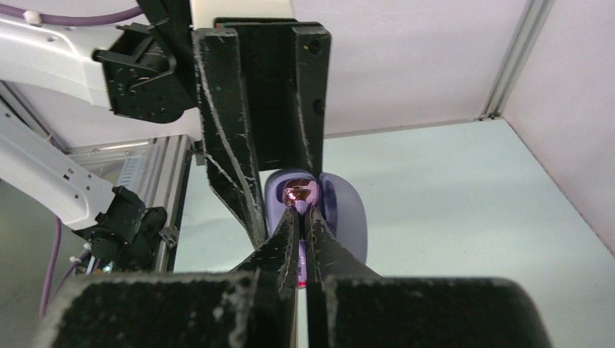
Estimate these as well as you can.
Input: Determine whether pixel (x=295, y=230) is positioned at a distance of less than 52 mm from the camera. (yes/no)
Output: no
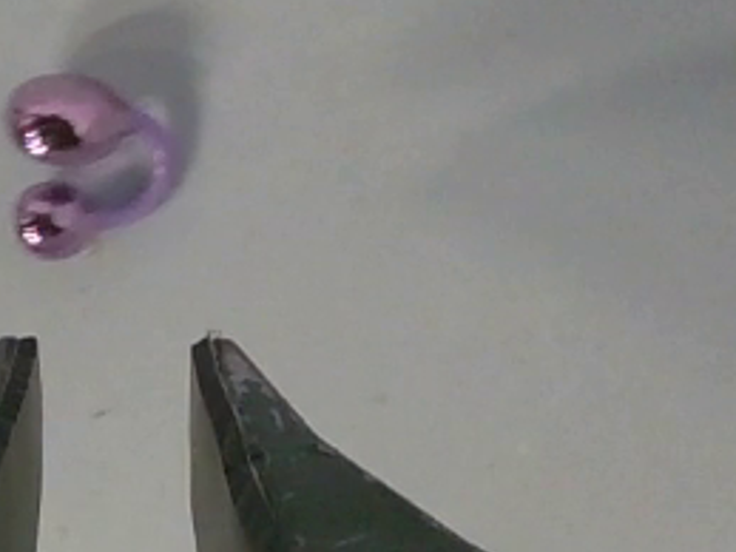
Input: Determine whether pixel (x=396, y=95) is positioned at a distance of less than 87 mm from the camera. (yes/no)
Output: no
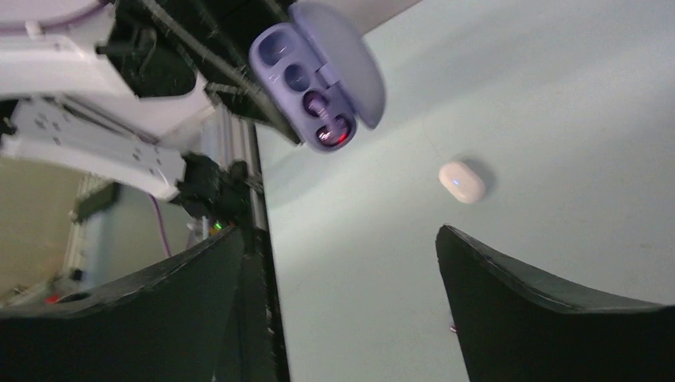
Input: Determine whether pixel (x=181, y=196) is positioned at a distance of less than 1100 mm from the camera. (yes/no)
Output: yes
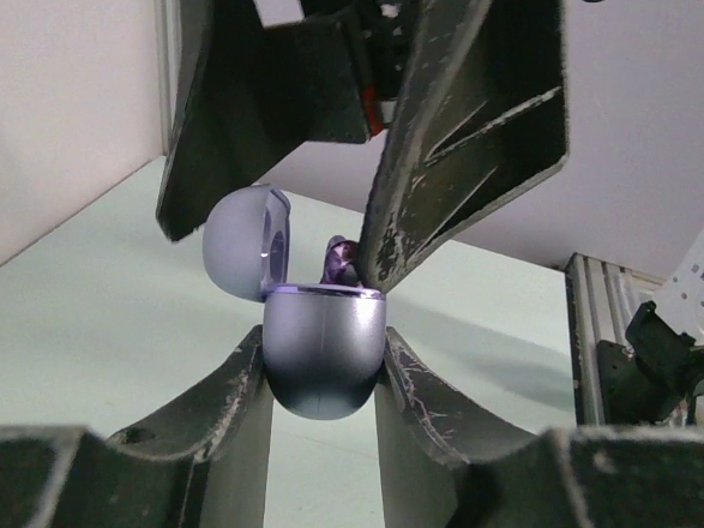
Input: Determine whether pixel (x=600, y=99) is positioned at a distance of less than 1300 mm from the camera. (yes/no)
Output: yes
